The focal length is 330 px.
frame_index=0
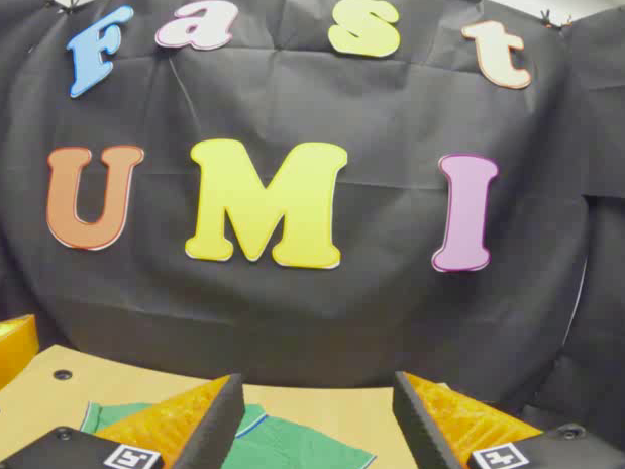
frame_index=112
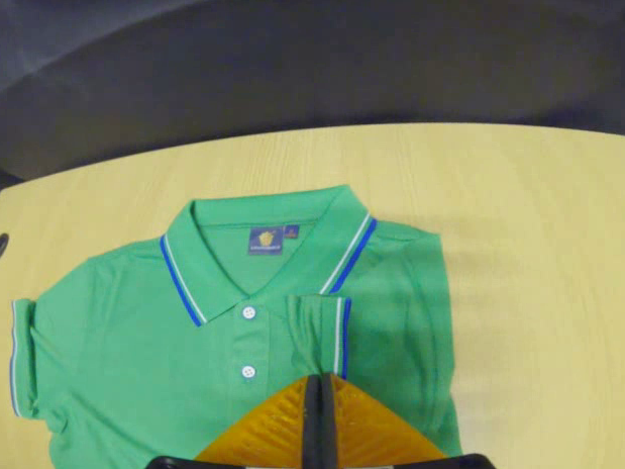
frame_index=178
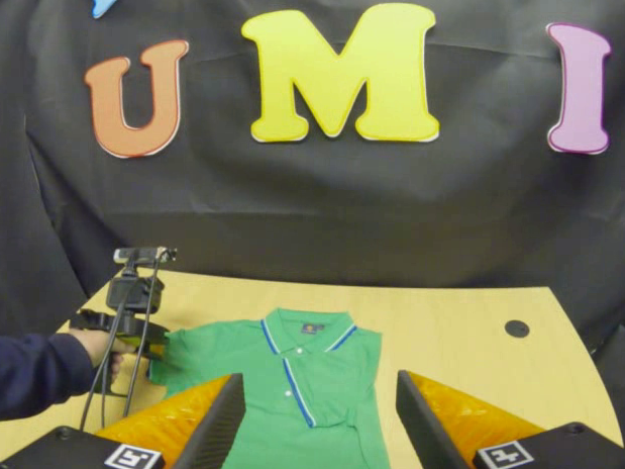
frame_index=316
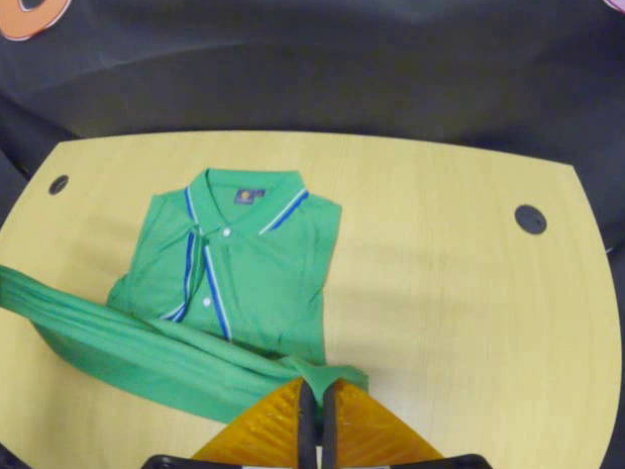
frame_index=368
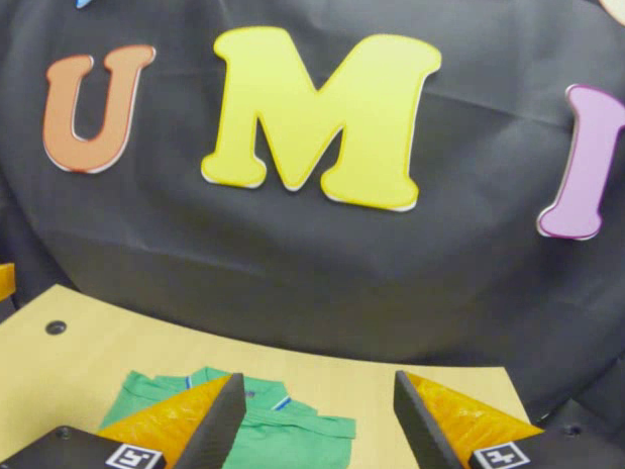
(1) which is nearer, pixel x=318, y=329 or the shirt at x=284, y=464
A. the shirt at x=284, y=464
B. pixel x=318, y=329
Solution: A. the shirt at x=284, y=464
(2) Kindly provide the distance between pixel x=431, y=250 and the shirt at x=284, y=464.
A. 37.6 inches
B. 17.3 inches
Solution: B. 17.3 inches
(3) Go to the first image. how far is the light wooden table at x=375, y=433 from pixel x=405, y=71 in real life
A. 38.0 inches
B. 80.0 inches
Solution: A. 38.0 inches
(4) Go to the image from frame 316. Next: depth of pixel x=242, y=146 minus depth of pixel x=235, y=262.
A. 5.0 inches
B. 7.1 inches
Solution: A. 5.0 inches
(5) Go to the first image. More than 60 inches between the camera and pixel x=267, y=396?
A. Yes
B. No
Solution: B. No
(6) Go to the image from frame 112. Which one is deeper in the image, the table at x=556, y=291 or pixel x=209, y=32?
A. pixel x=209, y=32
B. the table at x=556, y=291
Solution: A. pixel x=209, y=32
